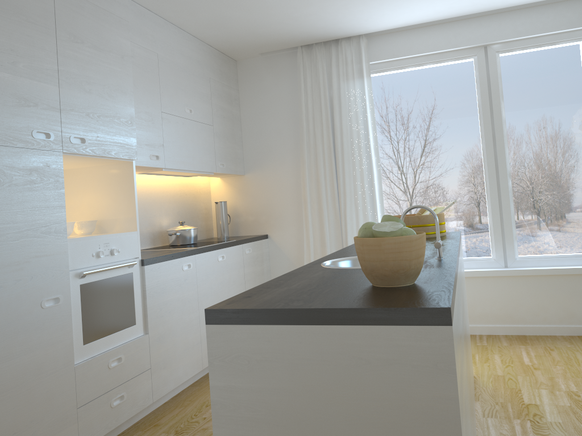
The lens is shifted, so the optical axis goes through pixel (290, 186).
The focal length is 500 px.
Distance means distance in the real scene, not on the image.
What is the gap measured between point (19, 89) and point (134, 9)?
146cm

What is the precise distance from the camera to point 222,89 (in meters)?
4.69

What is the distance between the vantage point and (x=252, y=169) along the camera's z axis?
16.3ft

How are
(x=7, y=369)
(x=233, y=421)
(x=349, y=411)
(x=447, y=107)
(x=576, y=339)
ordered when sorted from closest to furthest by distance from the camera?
(x=349, y=411)
(x=233, y=421)
(x=7, y=369)
(x=576, y=339)
(x=447, y=107)

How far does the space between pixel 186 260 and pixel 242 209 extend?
1575 millimetres

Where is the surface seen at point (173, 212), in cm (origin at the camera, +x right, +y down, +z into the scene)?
(-104, 23, 444)

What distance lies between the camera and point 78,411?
2.43m

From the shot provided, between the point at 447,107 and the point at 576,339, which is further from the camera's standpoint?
the point at 447,107

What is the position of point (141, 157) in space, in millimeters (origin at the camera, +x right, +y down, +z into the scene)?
(-1014, -196, 3419)

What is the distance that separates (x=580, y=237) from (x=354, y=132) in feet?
6.73

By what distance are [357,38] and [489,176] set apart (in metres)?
1.70

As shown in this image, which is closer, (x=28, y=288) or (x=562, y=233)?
(x=28, y=288)

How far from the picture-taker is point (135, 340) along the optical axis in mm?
2879

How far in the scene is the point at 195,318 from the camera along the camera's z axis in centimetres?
351

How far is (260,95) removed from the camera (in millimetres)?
4961

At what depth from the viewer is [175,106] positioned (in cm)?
388

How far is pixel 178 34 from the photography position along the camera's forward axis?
13.2 feet

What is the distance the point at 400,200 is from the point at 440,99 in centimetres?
97

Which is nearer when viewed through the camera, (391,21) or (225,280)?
(225,280)

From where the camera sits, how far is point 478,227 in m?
4.37

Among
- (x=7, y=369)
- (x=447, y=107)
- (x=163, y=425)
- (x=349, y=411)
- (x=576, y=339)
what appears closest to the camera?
(x=349, y=411)

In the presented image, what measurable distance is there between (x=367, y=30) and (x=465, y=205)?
1.77 metres

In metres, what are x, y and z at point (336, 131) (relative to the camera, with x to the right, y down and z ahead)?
(0.42, -0.50, 4.60)
